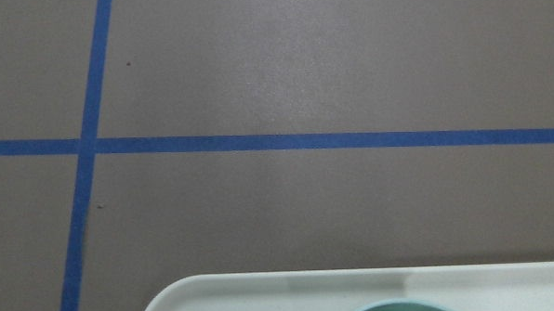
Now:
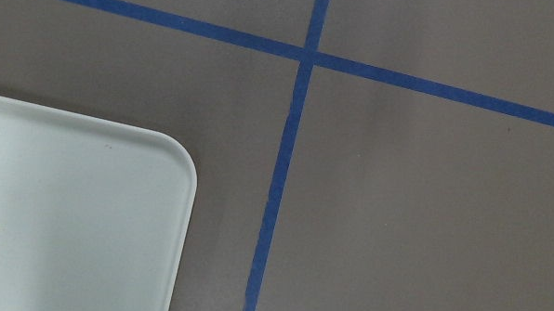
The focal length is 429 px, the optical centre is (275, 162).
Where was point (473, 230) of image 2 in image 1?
out of view
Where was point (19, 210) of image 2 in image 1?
out of view
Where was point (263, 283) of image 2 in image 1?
out of view
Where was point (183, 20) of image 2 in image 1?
out of view
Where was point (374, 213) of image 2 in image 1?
out of view
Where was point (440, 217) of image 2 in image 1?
out of view
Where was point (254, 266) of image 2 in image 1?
out of view
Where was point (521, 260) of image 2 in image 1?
out of view
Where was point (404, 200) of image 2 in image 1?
out of view
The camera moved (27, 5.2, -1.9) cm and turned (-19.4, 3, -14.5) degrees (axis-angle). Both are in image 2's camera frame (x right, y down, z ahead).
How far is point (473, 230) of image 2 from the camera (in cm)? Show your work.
Same point in image 1: out of view, so can't triangulate
Estimated depth ≈ 32.9 cm
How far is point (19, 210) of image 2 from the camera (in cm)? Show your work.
Same point in image 1: out of view, so can't triangulate
Estimated depth ≈ 29.4 cm
